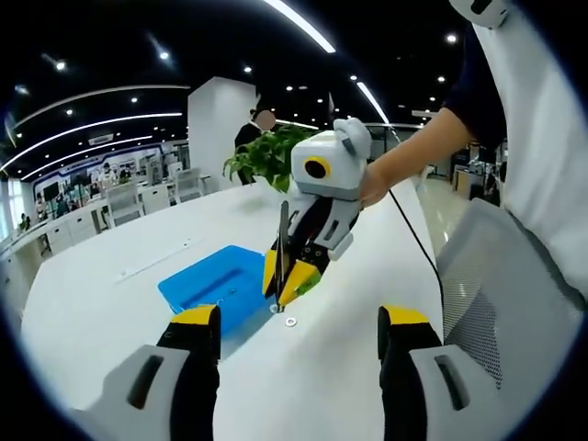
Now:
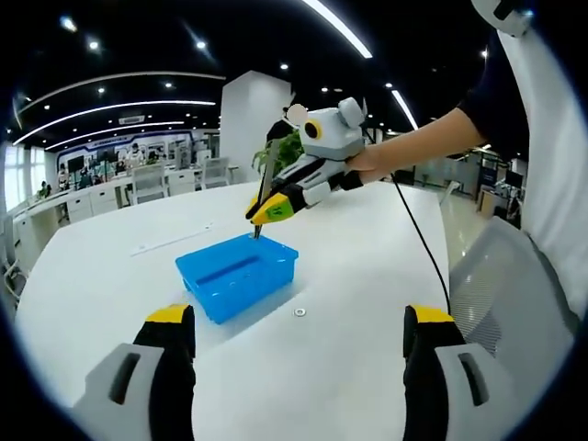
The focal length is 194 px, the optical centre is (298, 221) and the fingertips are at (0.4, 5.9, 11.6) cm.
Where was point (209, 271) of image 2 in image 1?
[193, 292]
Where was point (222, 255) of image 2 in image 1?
[204, 273]
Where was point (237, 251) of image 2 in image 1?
[218, 266]
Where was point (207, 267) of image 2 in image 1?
[190, 288]
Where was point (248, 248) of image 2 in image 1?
[228, 262]
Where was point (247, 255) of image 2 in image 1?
[228, 270]
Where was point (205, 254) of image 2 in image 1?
[187, 274]
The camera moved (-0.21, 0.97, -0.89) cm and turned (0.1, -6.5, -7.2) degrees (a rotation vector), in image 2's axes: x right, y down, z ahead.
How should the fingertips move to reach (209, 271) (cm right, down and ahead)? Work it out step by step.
Same point in image 1: (193, 292)
Lens distortion: too large to triangulate
Depth ≈ 30.2 cm
Right of the camera ≈ -15.2 cm
Down from the camera ≈ 8.6 cm
From the fingertips = (right, down, depth) - fingertips = (-15.2, 8.6, 30.2) - (0.4, 5.9, 11.6) = (-15.6, 2.7, 18.6) cm
Would the fingertips close on that exact spot? no
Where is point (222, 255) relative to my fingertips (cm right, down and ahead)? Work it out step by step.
Same point in image 1: (204, 273)
Lens distortion: too large to triangulate
Depth ≈ 32.0 cm
Right of the camera ≈ -13.3 cm
Down from the camera ≈ 6.1 cm
From the fingertips = (right, down, depth) - fingertips = (-13.3, 6.1, 32.0) - (0.4, 5.9, 11.6) = (-13.7, 0.2, 20.4) cm
Would the fingertips close on that exact spot? no
